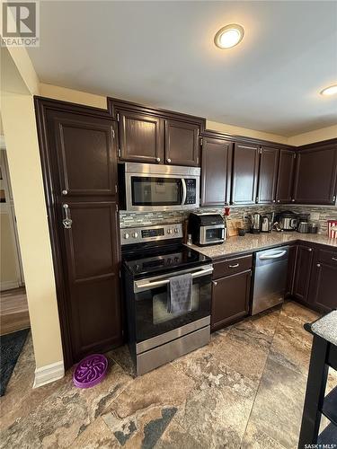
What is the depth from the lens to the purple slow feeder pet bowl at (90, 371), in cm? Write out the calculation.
Edge pixels: (73, 371), (107, 371)
Real span across the view ≈ 28.7 cm
Span in the image = 107 − 73 = 34 px
Focal length ≈ 190 px
Depth = focal length × real span ÷ span in the image = 190 × 28.7 ÷ 34 = 160.4 cm
